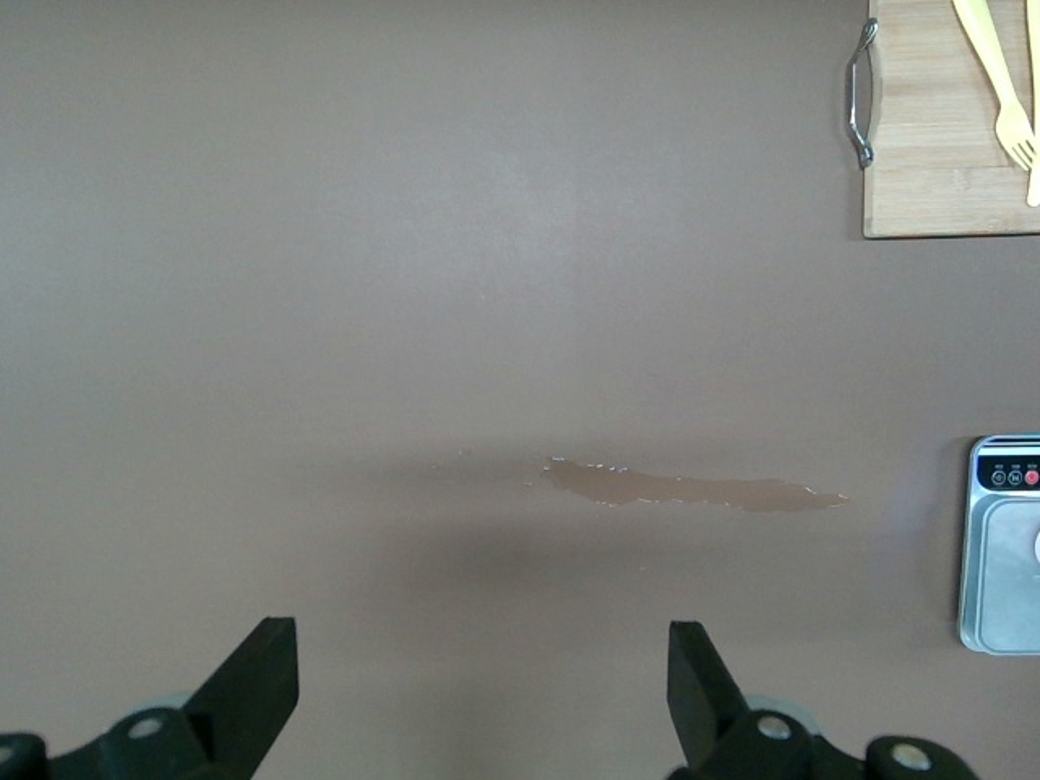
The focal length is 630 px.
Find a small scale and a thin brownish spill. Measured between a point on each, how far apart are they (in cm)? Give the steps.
Small scale: pixel (1001, 532), depth ≈ 54.8 cm
Thin brownish spill: pixel (611, 486), depth ≈ 58.1 cm
Difference across the image ≈ 34.0 cm
Depth difference = 58.1 - 54.8 = 3.3 cm
Total distance = √(difference across the image² + depth difference²) = √(34.0² + 3.3²) = 34.2 cm
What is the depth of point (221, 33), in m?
0.535
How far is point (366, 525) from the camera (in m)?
0.589
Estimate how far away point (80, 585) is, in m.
0.600
